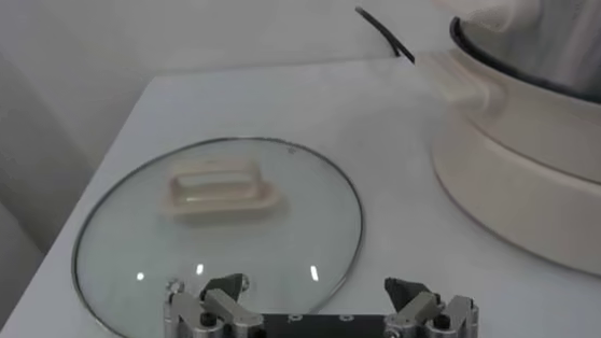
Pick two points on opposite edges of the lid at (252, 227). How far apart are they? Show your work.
Actual span ≈ 26.8 cm
Endpoints: (73, 273), (359, 201)
Apparent span = √((359 - 73)² + (273 - 201)²) = 295 px
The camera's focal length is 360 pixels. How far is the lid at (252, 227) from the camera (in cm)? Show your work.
Depth = focal length · actual span / apparent span = 360 · 26.8 / 295 = 32.7 cm
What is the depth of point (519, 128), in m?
0.254
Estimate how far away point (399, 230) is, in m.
0.330
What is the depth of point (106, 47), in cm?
57.6
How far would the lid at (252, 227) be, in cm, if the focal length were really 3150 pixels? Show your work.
Depth = focal length · actual span / apparent span = 3150 · 26.8 / 295 = 286.2 cm
